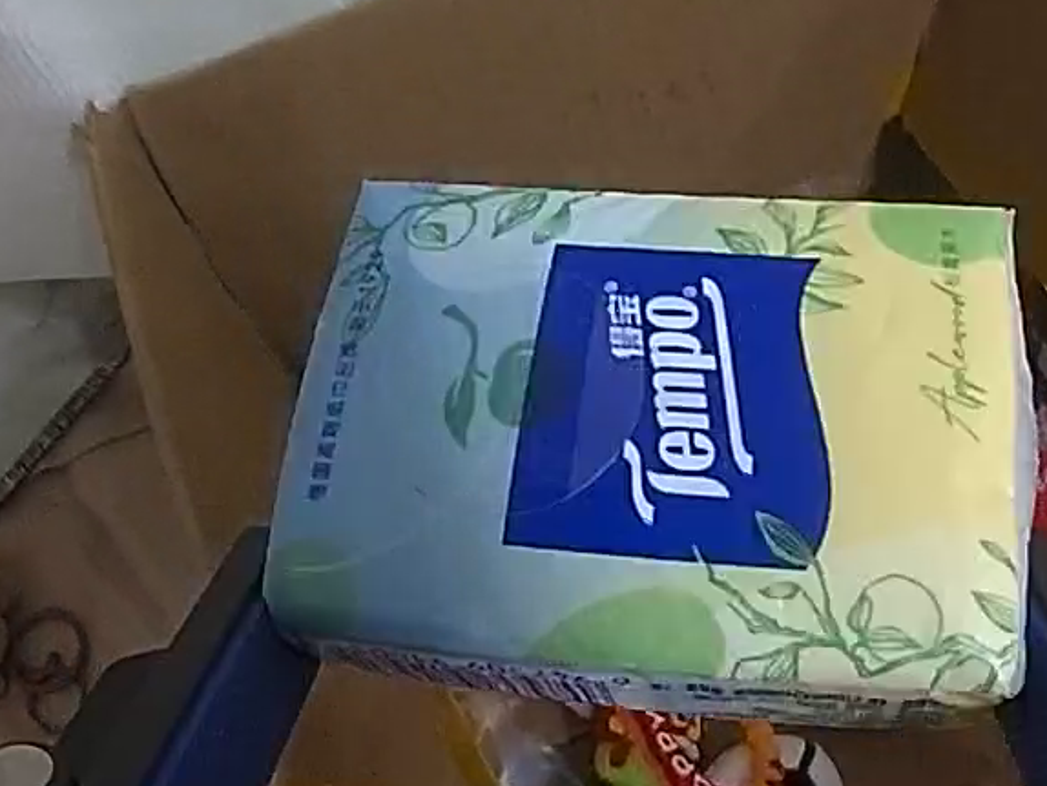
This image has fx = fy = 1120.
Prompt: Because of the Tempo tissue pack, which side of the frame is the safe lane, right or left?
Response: left

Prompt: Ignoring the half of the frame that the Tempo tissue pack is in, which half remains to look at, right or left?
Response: left

